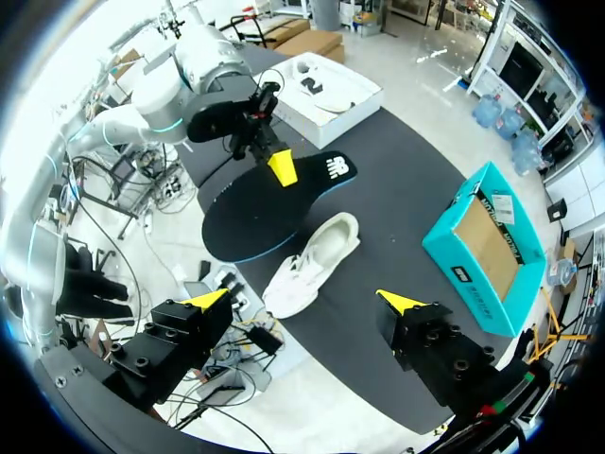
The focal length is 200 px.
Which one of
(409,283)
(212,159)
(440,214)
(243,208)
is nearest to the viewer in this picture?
(243,208)

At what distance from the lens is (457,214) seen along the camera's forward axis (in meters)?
0.35

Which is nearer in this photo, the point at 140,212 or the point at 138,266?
the point at 138,266

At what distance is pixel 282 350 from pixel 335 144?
110.7cm

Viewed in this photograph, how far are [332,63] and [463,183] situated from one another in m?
0.63

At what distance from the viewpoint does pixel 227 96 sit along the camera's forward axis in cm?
19.2

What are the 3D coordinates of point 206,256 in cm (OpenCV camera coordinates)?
(-71.0, 24.5, 132.3)

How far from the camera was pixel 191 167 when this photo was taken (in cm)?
61.7

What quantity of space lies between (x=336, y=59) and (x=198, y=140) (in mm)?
2205

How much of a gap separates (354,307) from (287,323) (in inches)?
6.74

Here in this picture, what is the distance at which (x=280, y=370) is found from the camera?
973mm

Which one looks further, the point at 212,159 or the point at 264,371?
the point at 264,371

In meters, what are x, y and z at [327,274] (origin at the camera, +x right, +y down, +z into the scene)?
(0.048, 0.107, 0.403)

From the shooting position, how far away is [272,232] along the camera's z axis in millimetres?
202

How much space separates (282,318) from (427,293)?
0.38 metres

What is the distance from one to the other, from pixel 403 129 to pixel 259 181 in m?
0.58

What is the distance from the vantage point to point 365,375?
397 mm

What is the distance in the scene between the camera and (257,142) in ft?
0.78

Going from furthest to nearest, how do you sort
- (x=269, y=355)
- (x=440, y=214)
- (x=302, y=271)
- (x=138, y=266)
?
(x=138, y=266) → (x=269, y=355) → (x=440, y=214) → (x=302, y=271)

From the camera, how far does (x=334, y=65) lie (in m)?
0.57

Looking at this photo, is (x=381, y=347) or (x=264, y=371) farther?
(x=264, y=371)

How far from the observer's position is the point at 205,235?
17.1 centimetres

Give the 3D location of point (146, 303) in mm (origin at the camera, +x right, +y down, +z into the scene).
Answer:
(-1419, 719, 1272)
